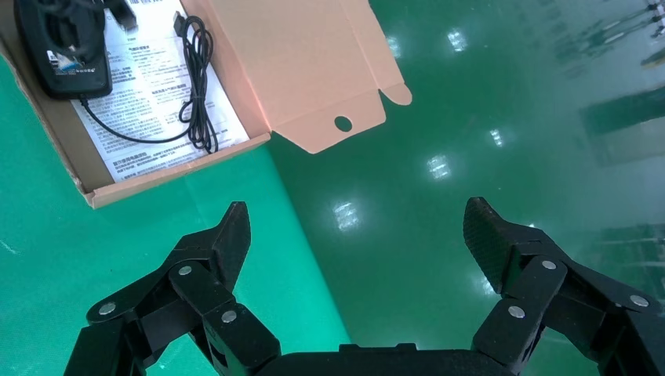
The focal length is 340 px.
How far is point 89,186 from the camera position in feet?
1.020

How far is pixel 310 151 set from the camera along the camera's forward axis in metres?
0.388

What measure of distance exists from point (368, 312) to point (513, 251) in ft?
1.266

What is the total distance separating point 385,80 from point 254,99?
19.8cm

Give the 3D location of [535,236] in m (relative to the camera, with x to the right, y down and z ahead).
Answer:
(0.069, 0.016, 0.117)

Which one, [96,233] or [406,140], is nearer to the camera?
[96,233]

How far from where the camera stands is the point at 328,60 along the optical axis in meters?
0.427

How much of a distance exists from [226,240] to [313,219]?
12.87 inches

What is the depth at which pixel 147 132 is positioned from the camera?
1.136 ft

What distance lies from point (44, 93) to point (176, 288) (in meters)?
0.324

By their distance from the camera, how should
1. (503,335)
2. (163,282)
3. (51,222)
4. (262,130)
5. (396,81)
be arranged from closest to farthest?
1. (503,335)
2. (163,282)
3. (51,222)
4. (262,130)
5. (396,81)

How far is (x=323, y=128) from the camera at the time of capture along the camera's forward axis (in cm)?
40.4

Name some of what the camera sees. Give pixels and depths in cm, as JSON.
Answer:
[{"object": "printed leaflet", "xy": [156, 117], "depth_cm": 35.4}]

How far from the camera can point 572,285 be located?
0.099 metres

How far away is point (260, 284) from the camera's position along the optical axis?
38.7 cm

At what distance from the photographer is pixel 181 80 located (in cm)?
37.6

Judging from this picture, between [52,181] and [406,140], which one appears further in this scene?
[406,140]

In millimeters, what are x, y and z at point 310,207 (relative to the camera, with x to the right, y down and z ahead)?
(-32, 21, 447)
